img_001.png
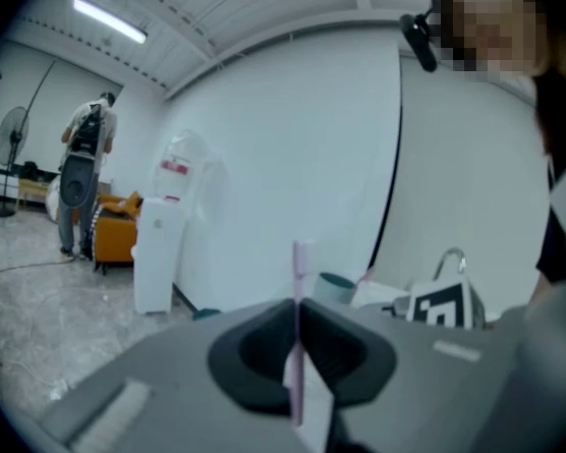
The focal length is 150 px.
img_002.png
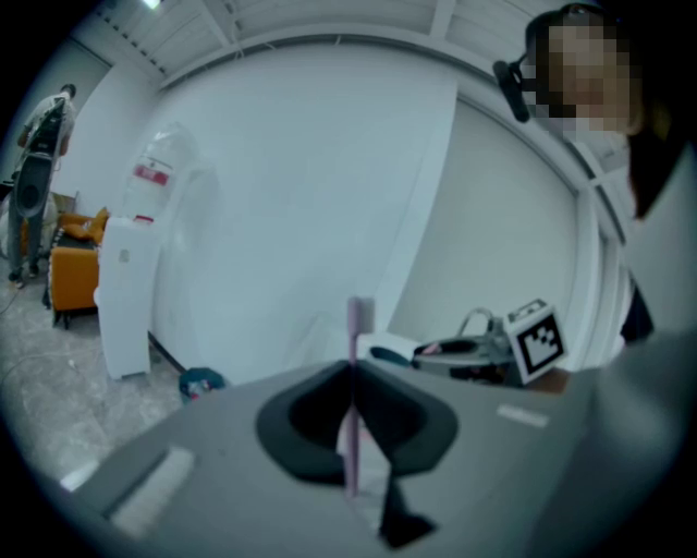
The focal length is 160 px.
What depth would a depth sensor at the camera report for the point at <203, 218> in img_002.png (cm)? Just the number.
63
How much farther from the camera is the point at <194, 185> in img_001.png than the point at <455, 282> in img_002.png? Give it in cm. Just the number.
42
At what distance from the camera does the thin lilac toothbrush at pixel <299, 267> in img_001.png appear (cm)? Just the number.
10
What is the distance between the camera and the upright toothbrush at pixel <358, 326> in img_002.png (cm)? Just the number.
10
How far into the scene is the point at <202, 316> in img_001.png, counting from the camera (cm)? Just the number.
85
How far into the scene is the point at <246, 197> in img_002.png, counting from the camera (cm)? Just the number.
61
